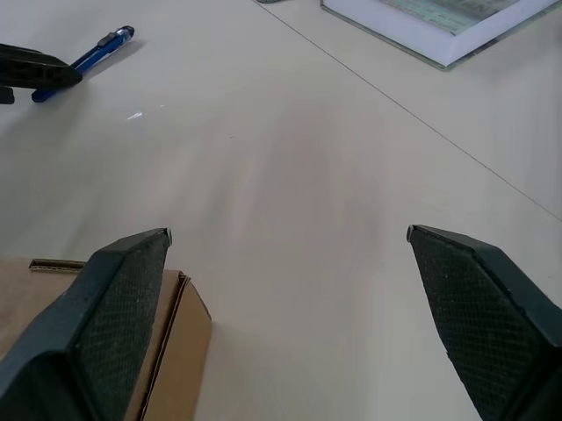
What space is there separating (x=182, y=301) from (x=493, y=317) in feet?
0.318

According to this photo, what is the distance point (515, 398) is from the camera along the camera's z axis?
61 mm

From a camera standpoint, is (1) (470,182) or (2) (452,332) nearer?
(2) (452,332)

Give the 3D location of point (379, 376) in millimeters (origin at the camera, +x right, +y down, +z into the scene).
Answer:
(44, 71, 147)

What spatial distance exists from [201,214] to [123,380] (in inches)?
6.25

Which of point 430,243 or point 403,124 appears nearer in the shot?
point 430,243

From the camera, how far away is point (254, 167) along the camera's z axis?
0.246 metres

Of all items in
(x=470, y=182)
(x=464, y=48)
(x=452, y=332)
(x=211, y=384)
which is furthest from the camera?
(x=464, y=48)

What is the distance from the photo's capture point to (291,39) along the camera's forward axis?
35.3 cm

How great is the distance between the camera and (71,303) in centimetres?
6.0

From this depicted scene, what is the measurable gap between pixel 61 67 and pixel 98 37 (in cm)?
11.5

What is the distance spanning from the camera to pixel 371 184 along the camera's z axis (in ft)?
0.754

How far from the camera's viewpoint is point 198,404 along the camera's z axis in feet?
0.509

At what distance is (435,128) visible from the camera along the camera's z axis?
10.29 inches

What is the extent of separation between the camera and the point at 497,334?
65 millimetres

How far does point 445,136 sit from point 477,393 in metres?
0.223

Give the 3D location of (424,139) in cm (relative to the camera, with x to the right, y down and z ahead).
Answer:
(10.9, -5.3, 25.5)

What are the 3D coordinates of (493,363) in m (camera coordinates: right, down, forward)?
(0.042, 0.029, 0.065)

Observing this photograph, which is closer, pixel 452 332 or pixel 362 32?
pixel 452 332

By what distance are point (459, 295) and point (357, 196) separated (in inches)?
5.94

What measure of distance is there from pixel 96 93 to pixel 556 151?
1.234ft

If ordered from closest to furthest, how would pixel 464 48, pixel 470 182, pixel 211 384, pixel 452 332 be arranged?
pixel 452 332, pixel 211 384, pixel 470 182, pixel 464 48

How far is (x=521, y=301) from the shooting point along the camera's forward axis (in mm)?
62
